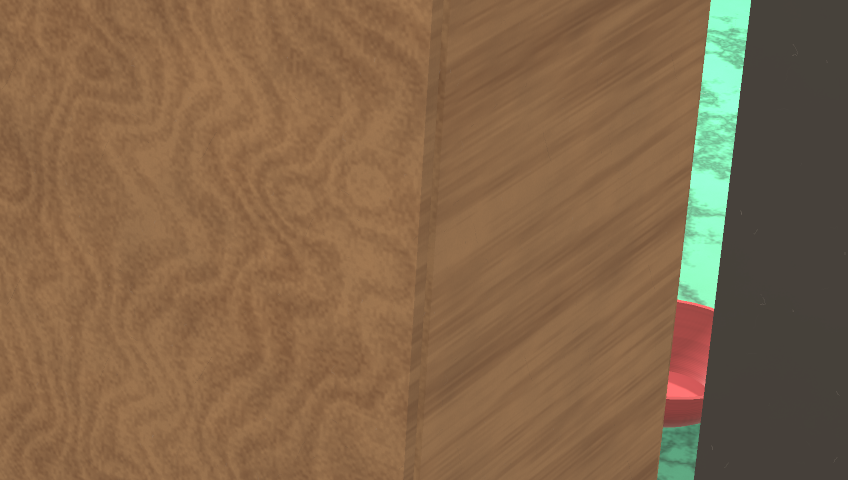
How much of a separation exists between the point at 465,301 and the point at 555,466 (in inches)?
6.66

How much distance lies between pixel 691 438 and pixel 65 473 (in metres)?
0.39

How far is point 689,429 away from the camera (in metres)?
1.61

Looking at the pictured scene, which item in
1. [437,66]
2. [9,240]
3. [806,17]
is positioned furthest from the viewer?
[9,240]

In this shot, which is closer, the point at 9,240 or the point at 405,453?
the point at 405,453

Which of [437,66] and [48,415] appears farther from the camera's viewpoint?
[48,415]

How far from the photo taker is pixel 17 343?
1.39m

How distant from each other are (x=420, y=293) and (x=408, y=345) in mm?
25

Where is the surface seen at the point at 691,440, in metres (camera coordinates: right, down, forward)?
(0.154, 0.115, 1.604)

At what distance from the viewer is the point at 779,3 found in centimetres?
126.2

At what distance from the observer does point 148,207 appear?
1.30 metres

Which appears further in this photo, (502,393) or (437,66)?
(502,393)

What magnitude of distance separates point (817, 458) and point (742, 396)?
0.05 metres

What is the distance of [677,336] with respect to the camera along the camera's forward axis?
1670mm

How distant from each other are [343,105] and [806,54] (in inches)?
8.63

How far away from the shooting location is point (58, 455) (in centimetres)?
140.4

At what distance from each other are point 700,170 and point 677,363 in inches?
10.97

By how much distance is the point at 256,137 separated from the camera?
1.25m

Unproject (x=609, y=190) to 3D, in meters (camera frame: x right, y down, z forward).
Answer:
(0.090, -0.024, 1.354)

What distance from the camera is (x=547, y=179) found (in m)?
1.29

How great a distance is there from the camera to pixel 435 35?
1173mm

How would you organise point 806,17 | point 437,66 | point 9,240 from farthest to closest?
point 9,240
point 806,17
point 437,66

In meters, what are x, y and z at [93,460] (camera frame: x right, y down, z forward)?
(-0.164, 0.110, 1.390)
